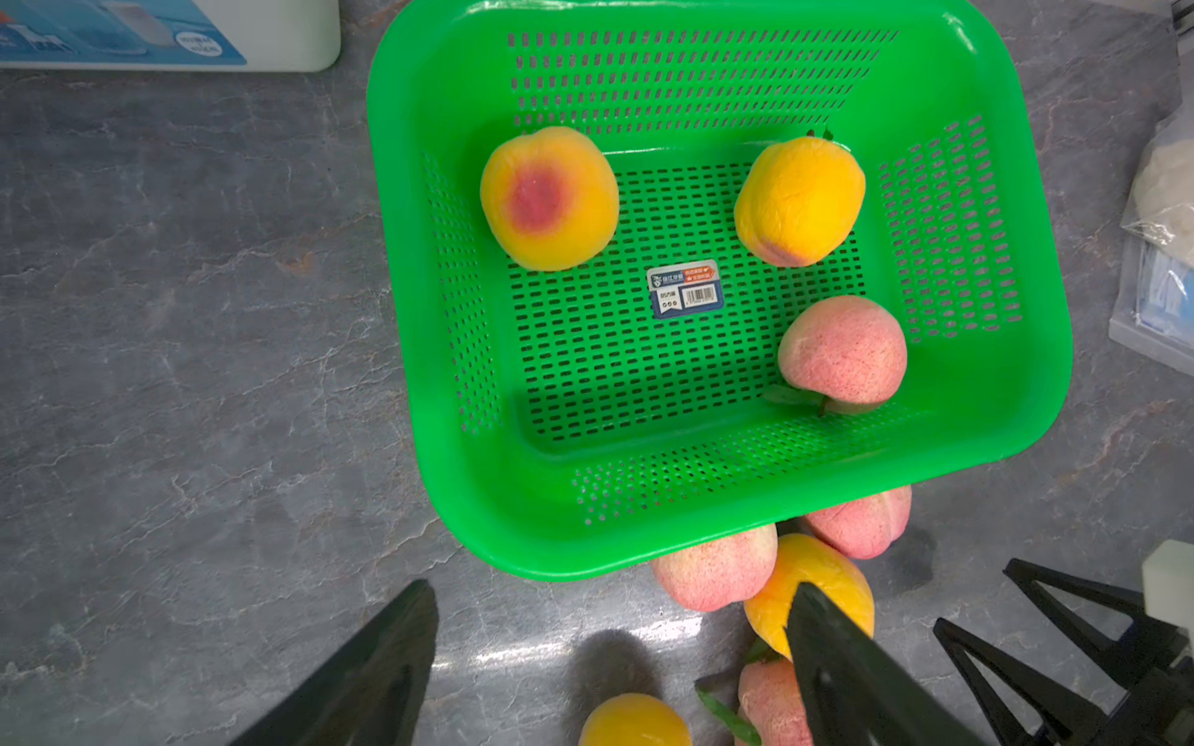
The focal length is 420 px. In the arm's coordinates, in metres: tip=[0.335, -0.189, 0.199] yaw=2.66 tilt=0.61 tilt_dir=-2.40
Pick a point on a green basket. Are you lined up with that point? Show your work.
Green basket: pixel (607, 446)
Spot straight below the gripper: (547, 494)
Gap right in the image ≈ 0.044 m
Gap up in the image ≈ 0.019 m
Image right, in the arm's axes = (cos(yaw), sin(yaw)) = (cos(2.66), sin(2.66)) = (-0.886, 0.463)
Image up, in the arm's axes = (-sin(yaw), cos(yaw)) = (-0.463, -0.886)
Move = gap right × image right + gap up × image up = 0.044 × (-0.886, 0.463) + 0.019 × (-0.463, -0.886) = (-0.048, 0.004) m
Goal = tip + move = (0.335, -0.189) + (-0.048, 0.004) = (0.287, -0.185) m
Length of the move = √((-0.048)² + 0.004²) = 0.048 m
Lined up (within 0.02 m)? 0.048 ≥ 0.02, so no
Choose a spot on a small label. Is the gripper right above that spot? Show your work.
Small label: pixel (686, 286)
Spot straight below the gripper: (547, 494)
Gap right in the image ≈ 0.102 m
Gap up in the image ≈ 0.126 m
Image right, in the arm's axes = (cos(yaw), sin(yaw)) = (cos(2.66), sin(2.66)) = (-0.886, 0.463)
Image up, in the arm's axes = (-sin(yaw), cos(yaw)) = (-0.463, -0.886)
Move = gap right × image right + gap up × image up = 0.102 × (-0.886, 0.463) + 0.126 × (-0.463, -0.886) = (-0.149, -0.064) m
Goal = tip + move = (0.335, -0.189) + (-0.149, -0.064) = (0.186, -0.253) m
Length of the move = √((-0.149)² + (-0.064)²) = 0.162 m
Lined up (within 0.02 m)? 0.162 ≥ 0.02, so no
